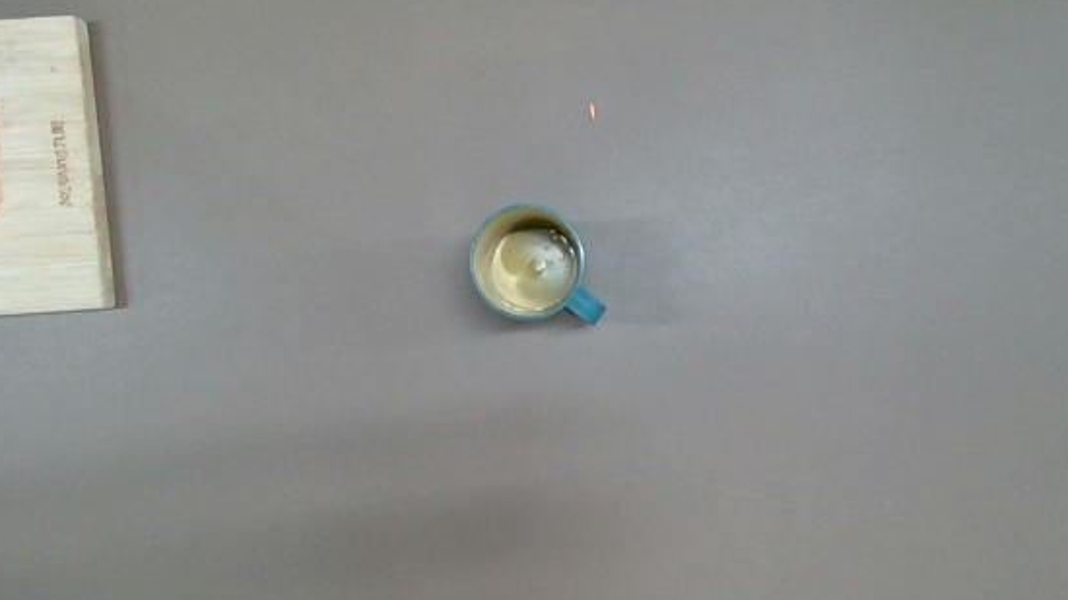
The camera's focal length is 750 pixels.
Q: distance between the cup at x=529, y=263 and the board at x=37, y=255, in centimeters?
approx 40.6 centimeters
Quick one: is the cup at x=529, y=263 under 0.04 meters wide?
No
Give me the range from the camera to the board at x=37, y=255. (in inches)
24.2 inches from the camera.
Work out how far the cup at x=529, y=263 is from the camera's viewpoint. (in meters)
Roughly 0.627 meters from the viewpoint.
